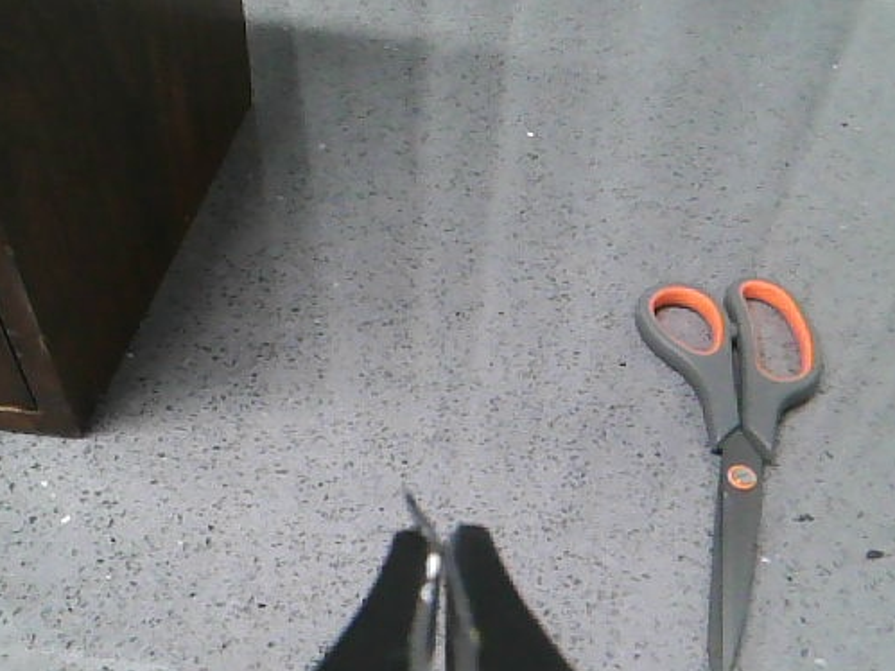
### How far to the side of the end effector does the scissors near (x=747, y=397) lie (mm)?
126 mm to the right.

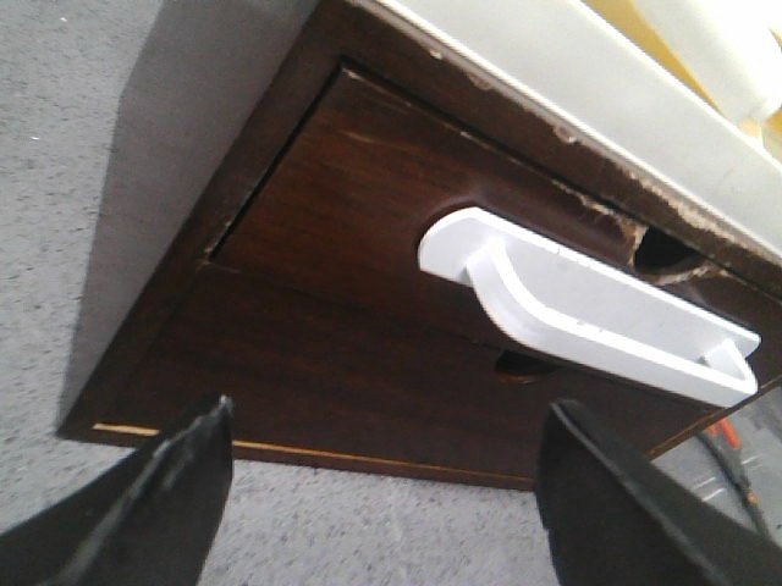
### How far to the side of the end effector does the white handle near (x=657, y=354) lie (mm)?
107 mm to the right.

